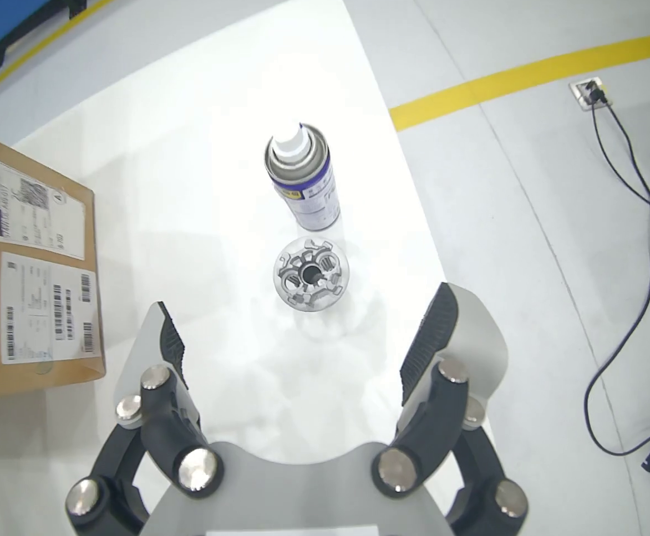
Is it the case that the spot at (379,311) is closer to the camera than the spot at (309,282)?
no
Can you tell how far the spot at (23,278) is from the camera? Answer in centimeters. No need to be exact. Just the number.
22
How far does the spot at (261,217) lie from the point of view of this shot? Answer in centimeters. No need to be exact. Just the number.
28
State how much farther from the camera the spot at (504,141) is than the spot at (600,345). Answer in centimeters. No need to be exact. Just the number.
16
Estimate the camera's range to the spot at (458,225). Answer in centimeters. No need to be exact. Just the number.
87
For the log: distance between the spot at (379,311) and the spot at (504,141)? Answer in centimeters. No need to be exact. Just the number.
98
